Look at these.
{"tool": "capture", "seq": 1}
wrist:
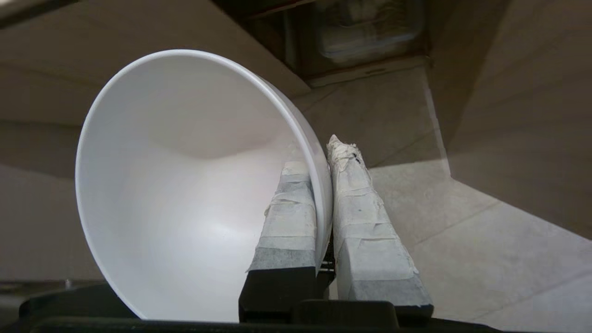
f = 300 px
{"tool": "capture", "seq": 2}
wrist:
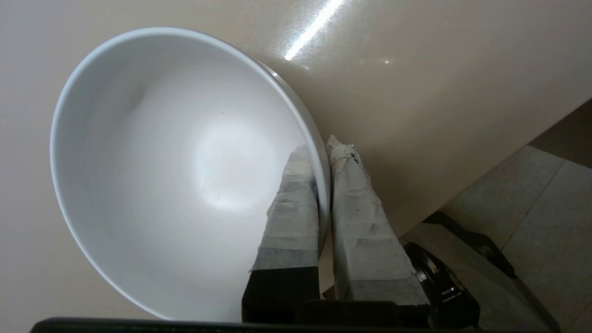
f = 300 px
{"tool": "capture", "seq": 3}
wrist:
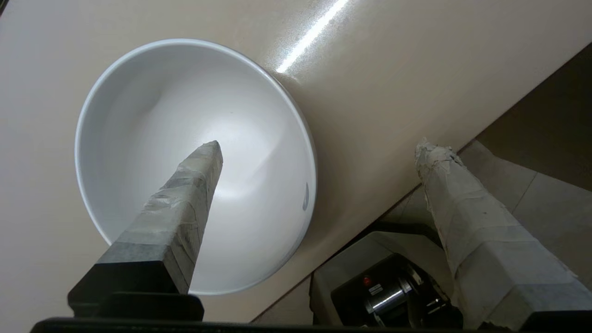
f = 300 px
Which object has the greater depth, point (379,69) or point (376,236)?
point (376,236)

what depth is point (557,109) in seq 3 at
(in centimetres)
~39.7 cm

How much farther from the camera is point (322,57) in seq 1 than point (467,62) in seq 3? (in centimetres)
88.4 cm

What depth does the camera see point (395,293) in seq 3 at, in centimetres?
~94.6 cm

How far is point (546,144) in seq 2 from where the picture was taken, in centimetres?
~73.1 cm

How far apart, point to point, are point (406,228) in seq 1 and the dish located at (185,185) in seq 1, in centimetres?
~112.2 cm

